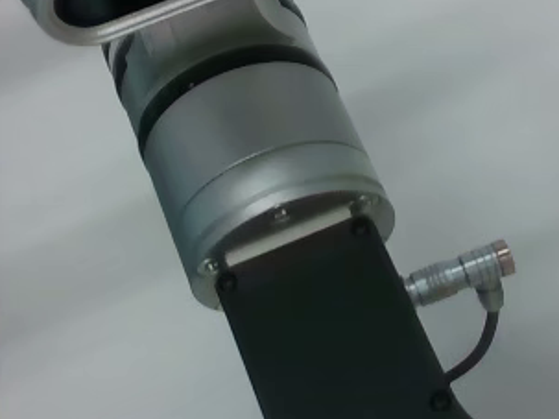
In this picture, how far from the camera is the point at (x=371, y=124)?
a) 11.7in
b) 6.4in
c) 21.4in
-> c)
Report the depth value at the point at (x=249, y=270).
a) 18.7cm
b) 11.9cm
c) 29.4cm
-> c)
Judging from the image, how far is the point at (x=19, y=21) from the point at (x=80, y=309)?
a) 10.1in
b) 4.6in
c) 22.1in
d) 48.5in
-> a)
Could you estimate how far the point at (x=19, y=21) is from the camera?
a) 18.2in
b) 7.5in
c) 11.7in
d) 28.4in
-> d)
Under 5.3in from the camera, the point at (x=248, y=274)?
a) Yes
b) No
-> b)
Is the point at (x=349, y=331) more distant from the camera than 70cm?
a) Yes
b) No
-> b)
